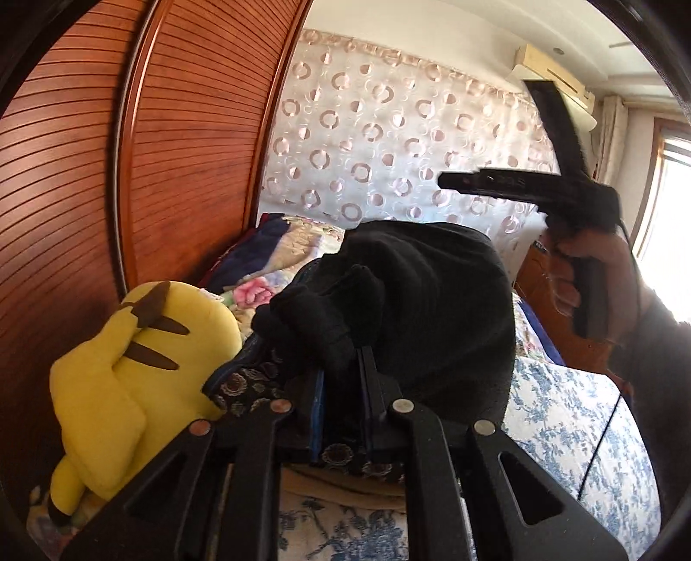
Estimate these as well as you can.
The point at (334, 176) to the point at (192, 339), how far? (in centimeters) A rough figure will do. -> 178 centimetres
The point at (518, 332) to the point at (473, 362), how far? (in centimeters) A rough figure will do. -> 107 centimetres
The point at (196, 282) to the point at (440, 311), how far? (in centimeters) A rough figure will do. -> 86 centimetres
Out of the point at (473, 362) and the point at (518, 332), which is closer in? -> the point at (473, 362)
